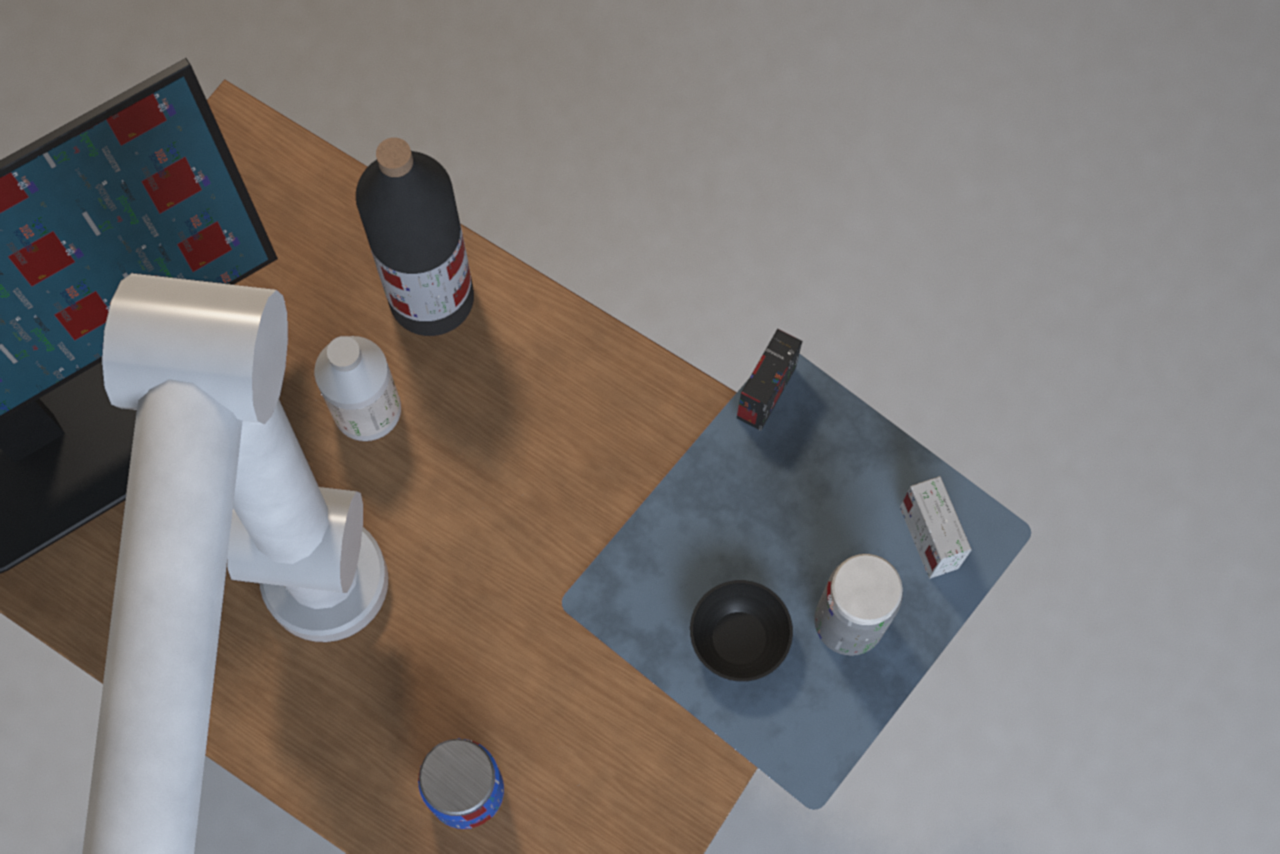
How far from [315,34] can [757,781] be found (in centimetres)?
138.1

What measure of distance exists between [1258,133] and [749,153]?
2.668 feet

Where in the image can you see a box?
[769, 379]

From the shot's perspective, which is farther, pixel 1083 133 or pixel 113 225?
pixel 1083 133

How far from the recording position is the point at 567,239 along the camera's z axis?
2744 mm

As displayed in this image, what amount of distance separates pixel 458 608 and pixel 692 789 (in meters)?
0.283

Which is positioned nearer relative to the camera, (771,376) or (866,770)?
(771,376)

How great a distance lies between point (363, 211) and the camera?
1575 mm

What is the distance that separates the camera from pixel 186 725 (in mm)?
1120

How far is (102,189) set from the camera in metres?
1.415

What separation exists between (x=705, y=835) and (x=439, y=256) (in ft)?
1.934

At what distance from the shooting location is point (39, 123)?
2.803 m

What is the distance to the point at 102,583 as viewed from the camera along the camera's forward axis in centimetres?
170.7

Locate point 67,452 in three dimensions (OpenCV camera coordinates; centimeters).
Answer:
(-56.4, 2.5, 174.0)

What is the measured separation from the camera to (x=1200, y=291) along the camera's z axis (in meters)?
2.723

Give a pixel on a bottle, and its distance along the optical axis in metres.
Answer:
(416, 238), 1.578 metres

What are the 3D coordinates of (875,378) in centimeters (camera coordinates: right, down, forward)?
(35.7, -7.3, 267.2)

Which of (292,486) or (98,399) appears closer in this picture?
(292,486)

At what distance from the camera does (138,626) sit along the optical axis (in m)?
1.119
